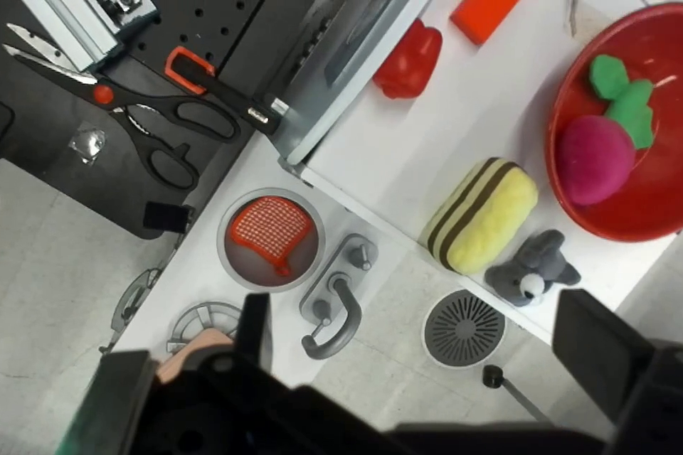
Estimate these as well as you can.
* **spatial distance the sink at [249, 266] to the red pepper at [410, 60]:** 52.5 centimetres
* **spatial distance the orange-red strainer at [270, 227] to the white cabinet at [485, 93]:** 47.1 centimetres
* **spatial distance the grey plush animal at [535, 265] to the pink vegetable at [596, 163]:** 8.5 centimetres
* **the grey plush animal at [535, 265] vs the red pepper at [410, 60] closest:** The red pepper
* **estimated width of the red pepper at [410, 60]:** 3.2 centimetres
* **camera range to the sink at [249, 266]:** 81.4 centimetres
